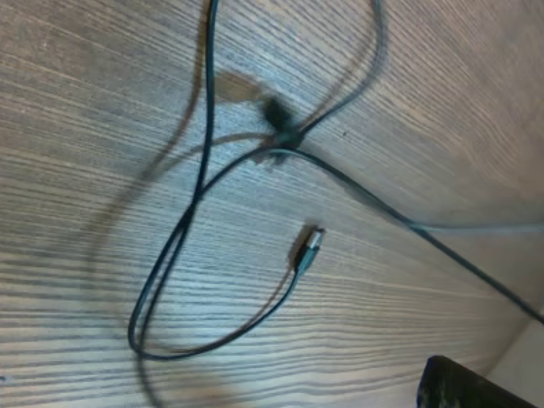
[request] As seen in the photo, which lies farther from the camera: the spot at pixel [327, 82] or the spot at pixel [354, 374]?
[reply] In this photo, of the spot at pixel [327, 82] and the spot at pixel [354, 374], the more distant one is the spot at pixel [354, 374].
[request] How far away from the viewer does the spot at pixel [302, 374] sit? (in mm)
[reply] The camera sees the spot at pixel [302, 374] at a depth of 398 mm.
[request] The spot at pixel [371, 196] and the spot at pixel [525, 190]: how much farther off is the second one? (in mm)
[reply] Relative to the camera, the spot at pixel [525, 190] is deeper than the spot at pixel [371, 196] by 158 mm.
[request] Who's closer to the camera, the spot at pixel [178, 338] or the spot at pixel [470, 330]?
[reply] Comparing how far the spot at pixel [178, 338] and the spot at pixel [470, 330] are from the camera, the nearer is the spot at pixel [178, 338].
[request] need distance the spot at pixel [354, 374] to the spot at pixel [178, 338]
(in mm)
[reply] The direct distance between the spot at pixel [354, 374] and the spot at pixel [178, 338] works out to 258 mm.
